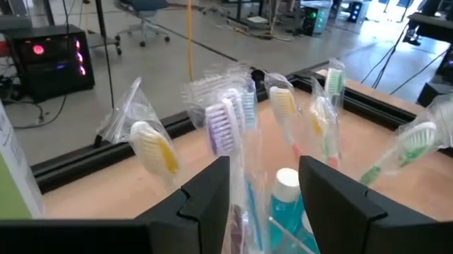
For the fingertips to be even with the white cap located at 286,186, the arm must advance 0.083 m.
Seen from the hand camera, aiming at the white cap located at 286,186 calls for a shift down.
The white cap located at 286,186 lies to the gripper's right.
